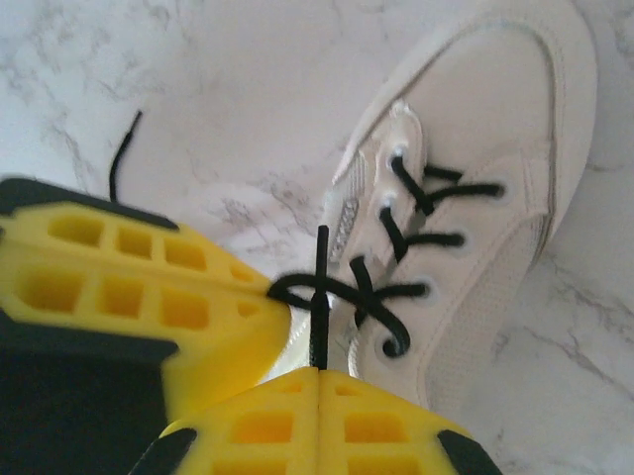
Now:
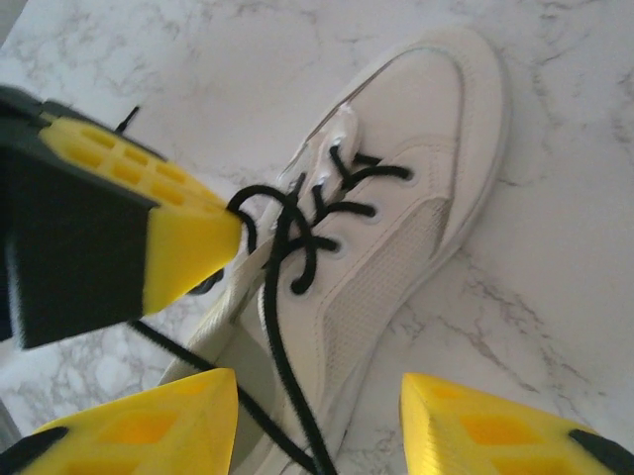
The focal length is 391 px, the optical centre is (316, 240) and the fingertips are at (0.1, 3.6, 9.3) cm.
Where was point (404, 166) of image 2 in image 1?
[493, 182]
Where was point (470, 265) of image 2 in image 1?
[556, 268]
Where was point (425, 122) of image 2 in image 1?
[508, 120]
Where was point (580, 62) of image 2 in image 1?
out of view
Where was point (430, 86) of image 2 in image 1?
[508, 72]
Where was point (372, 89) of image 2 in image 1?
[432, 81]
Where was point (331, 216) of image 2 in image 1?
[412, 251]
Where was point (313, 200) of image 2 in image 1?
[385, 231]
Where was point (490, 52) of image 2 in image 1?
[578, 17]
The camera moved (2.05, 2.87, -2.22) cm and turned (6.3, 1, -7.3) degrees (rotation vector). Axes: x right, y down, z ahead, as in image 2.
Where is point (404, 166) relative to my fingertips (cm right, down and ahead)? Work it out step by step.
Same point in image 1: (493, 182)
Lens distortion: small
Corrected for the turn = (493, 182) rotated by (-6.3, -1, 7.3) degrees = (487, 248)
Shift in x = 487 − 404 = 83 px
Pixels from centre = 487 − 316 = 171 px
Depth = (focal length × move right − pixels from centre × move ahead) ÷ shift = (391 × 2.05 − 171 × (-2.22)) ÷ 83 = (801.55 − (-379.62)) ÷ 83 = 1181.17 ÷ 83 = 14.2 cm
Right of the camera = (x − centre x) × depth ÷ focal length = (404 − 316) × 14.2 ÷ 391 = 3.2 cm
Down from the camera = (y − centre y) × depth ÷ focal length = (166 − 240) × 14.2 ÷ 391 = -2.7 cm
From the fingertips = (right, down, depth) − fingertips = (3.2, -2.7, 14.2) − (0.1, 3.6, 9.3) = (3.1, -6.3, 4.9) cm
Is that point where the fingertips would close? no
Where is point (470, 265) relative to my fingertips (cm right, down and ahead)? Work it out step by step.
Same point in image 1: (556, 268)
Lens distortion: small
Corrected for the turn = (556, 268) rotated by (-6.3, -1, 7.3) degrees = (543, 341)
Shift in y = 341 − 265 = 76 px
Pixels from centre = 341 − 240 = 101 px
Depth = (focal length × move down − pixels from centre × move ahead) ÷ shift = (391 × 2.87 − 101 × (-2.22)) ÷ 76 = (1122.17 − (-224.22)) ÷ 76 = 1346.39 ÷ 76 = 17.7 cm
Right of the camera = (x − centre x) × depth ÷ focal length = (470 − 316) × 17.7 ÷ 391 = 7.0 cm
Down from the camera = (y − centre y) × depth ÷ focal length = (265 − 240) × 17.7 ÷ 391 = 1.1 cm
From the fingertips = (right, down, depth) − fingertips = (7.0, 1.1, 17.7) − (0.1, 3.6, 9.3) = (6.9, -2.5, 8.4) cm
Is that point where the fingertips would close? no
